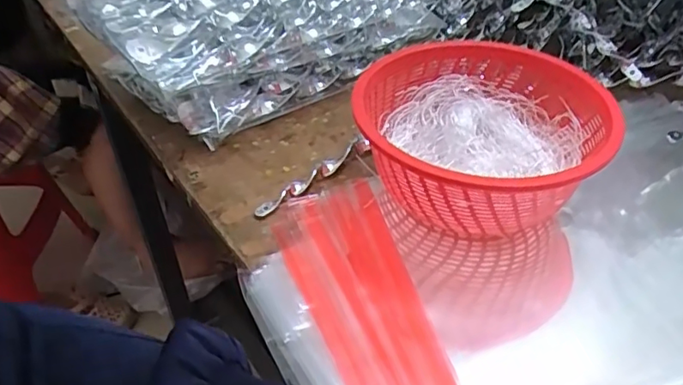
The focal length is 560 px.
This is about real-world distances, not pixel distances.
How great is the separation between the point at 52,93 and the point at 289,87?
0.499 meters

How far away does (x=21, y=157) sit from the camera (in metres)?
0.847

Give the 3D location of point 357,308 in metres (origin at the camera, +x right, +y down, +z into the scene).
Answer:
(0.010, 0.076, 0.370)

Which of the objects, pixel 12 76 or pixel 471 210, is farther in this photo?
pixel 12 76

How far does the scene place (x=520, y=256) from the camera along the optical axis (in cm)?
41.7

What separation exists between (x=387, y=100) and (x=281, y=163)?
0.107m

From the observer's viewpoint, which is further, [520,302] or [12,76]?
[12,76]

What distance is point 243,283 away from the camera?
38.4 cm

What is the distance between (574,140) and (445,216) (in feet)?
0.432

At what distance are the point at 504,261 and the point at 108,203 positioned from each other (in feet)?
2.878

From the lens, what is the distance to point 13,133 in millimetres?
841

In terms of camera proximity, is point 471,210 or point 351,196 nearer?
point 471,210

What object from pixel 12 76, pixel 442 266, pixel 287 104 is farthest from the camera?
pixel 12 76

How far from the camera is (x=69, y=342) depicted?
0.277 m

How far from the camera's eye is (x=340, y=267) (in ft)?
1.262

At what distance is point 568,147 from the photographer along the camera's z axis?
1.430ft

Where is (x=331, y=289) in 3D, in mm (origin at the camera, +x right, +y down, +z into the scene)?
(-7, 64, 375)

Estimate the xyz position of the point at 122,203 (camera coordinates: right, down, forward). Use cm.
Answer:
(-41.5, 2.0, 106.8)

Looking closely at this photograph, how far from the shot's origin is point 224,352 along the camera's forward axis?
28.1 cm

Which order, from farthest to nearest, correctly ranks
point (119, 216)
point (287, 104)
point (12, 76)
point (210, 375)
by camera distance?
1. point (119, 216)
2. point (12, 76)
3. point (287, 104)
4. point (210, 375)

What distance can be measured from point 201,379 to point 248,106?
0.975 ft

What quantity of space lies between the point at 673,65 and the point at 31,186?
4.044 ft

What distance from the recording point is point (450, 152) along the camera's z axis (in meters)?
0.431
